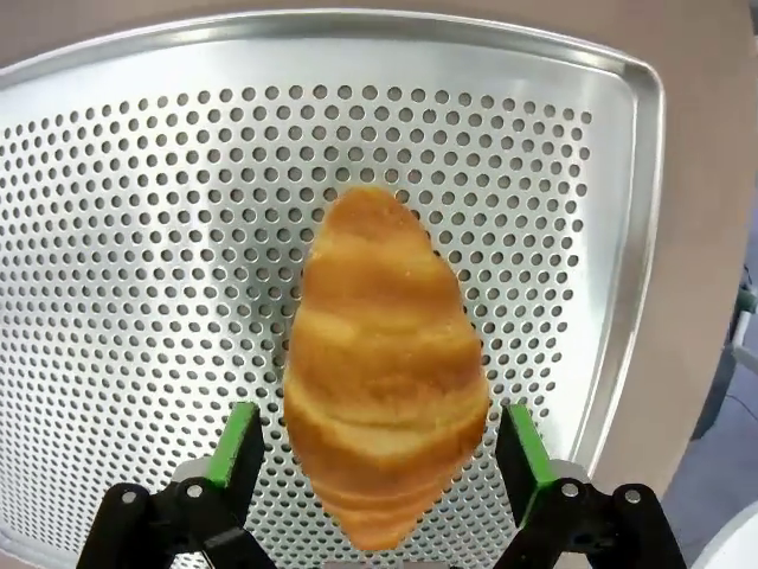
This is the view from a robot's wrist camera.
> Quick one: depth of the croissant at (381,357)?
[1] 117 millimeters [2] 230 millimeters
1
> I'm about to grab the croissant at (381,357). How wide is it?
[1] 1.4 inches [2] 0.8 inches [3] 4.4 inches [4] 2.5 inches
4
